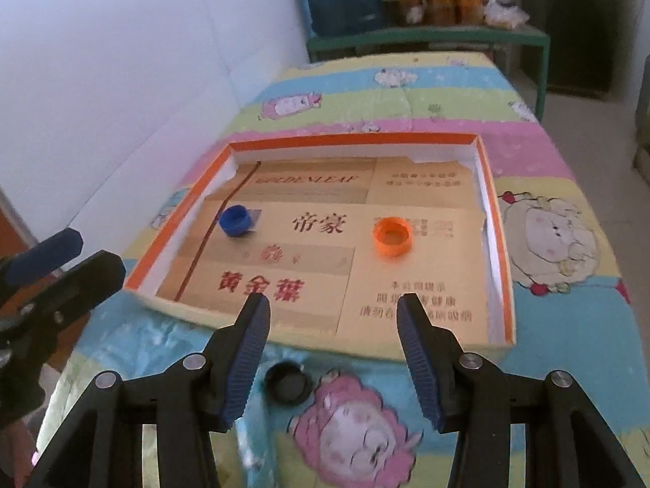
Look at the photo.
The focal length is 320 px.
Which side of the orange plastic bottle cap near 393,238, right or left from the camera's view, can a gripper come in from sideways with no risk of bumping the blue plastic bottle cap near 237,221? Answer: right
In a depth map from this camera where larger values mean farther, would the black plastic bottle cap near 285,383 have a smaller value than the blue plastic bottle cap near 237,221? Answer: yes
